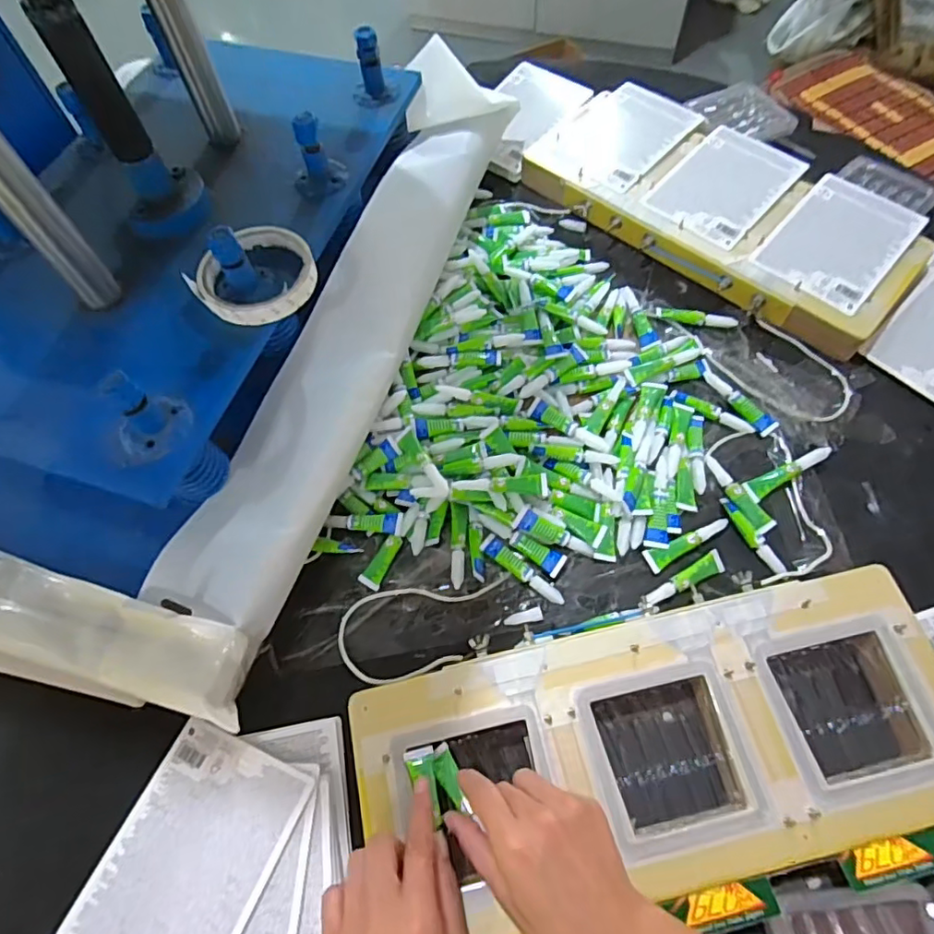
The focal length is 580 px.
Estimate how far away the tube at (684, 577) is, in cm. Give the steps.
Edges: (643, 600), (721, 560)
Physical size ≈ 7.4 cm
Size in the image = √((721 − 643)² + (600 − 560)²) = 88 px
Depth = focal length × physical size ÷ size in the image = 580 × 7.4 ÷ 88 = 48.8 cm
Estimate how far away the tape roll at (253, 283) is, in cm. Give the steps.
Edges: (182, 276), (318, 276)
Physical size ≈ 10.7 cm
Size in the image = 318 − 182 = 136 px
Depth = focal length × physical size ÷ size in the image = 580 × 10.7 ÷ 136 = 45.6 cm
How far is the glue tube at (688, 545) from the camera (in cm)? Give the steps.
Edges: (643, 558), (728, 522)
Physical size ≈ 8.0 cm
Size in the image = √((728 − 643)² + (558 − 522)²) = 92 px
Depth = focal length × physical size ÷ size in the image = 580 × 8.0 ÷ 92 = 50.4 cm
